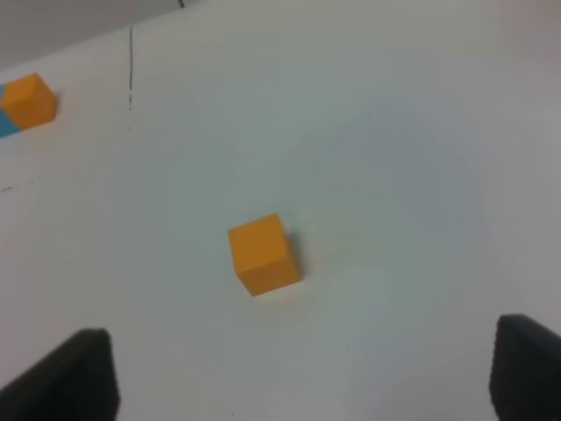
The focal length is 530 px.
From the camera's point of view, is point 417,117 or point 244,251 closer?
point 244,251

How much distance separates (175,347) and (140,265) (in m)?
0.086

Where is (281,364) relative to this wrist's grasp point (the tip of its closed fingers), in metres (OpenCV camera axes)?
(-0.003, 0.077, 0.254)

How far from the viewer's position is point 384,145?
47.8 cm

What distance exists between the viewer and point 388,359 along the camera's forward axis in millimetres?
360

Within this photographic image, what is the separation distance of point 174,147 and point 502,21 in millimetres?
358

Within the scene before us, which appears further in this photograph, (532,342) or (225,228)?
(225,228)

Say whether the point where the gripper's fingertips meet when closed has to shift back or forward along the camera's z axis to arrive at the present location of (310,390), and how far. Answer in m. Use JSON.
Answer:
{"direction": "forward", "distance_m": 0.239}

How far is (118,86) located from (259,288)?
0.336m

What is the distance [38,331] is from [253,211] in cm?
19.7

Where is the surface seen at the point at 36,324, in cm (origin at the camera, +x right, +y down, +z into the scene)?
(-19.7, 9.0, 43.2)

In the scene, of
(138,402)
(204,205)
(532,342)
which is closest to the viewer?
(532,342)

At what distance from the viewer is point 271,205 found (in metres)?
0.464

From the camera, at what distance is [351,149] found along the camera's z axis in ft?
1.586

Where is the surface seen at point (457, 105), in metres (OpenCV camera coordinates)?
(0.159, -0.096, 0.488)

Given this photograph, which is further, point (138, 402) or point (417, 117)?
point (417, 117)

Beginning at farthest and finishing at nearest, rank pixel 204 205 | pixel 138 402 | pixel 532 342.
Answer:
pixel 204 205 > pixel 138 402 > pixel 532 342

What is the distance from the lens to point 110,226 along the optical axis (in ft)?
1.587

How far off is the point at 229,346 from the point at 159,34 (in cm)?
43.2

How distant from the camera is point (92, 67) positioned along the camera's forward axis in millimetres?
645

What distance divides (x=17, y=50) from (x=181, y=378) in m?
0.514

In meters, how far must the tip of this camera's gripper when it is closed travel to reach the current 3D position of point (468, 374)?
0.261

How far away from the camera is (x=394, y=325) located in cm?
37.3

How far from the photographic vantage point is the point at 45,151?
0.563 metres

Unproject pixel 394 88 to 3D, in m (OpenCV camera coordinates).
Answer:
(0.109, -0.120, 0.522)

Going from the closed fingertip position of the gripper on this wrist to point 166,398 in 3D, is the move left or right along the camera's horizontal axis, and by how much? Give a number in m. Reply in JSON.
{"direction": "left", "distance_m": 0.083}

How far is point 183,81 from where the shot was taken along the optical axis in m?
0.598
